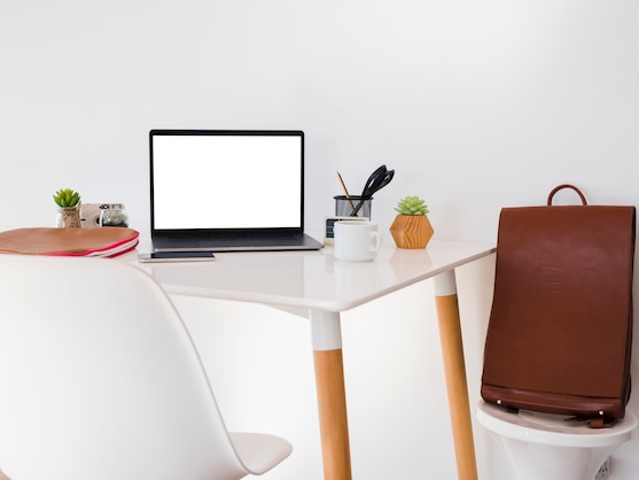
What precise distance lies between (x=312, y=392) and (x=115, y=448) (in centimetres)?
104

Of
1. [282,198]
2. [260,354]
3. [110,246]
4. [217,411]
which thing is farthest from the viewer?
[260,354]

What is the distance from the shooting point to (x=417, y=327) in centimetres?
184

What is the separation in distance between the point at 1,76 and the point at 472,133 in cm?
142

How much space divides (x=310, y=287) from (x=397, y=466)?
37.7 inches

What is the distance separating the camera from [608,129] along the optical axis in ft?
5.12

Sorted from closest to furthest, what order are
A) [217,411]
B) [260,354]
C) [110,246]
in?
[217,411] → [110,246] → [260,354]

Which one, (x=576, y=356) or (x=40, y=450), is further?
(x=576, y=356)

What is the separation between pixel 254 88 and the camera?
1967mm

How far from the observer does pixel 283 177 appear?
5.55 ft

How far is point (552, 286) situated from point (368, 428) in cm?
65

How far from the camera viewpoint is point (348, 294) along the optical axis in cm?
103

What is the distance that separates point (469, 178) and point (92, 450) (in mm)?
1031

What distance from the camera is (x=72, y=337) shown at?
97 centimetres

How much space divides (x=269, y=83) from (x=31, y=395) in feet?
3.70

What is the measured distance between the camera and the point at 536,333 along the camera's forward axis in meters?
1.49

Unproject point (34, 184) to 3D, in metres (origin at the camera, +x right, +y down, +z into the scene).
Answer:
(-0.83, -0.16, 2.29)

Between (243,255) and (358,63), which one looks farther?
(358,63)

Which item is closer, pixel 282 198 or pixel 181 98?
pixel 282 198

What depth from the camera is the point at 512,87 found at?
5.44ft

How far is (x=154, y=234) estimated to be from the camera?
65.3 inches

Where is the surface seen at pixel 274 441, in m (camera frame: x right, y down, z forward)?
(-0.07, 0.31, 1.21)

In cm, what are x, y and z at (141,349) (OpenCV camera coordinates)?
(-21, 13, 95)
